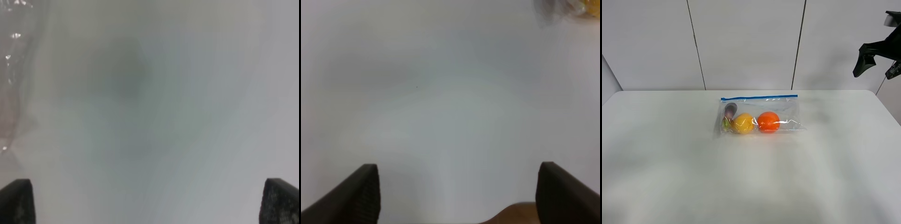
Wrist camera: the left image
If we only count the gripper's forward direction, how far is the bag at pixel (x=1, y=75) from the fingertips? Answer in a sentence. The bag at pixel (x=1, y=75) is 0.251 m ahead.
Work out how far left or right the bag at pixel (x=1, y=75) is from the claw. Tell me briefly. Something like 0.151 m left.
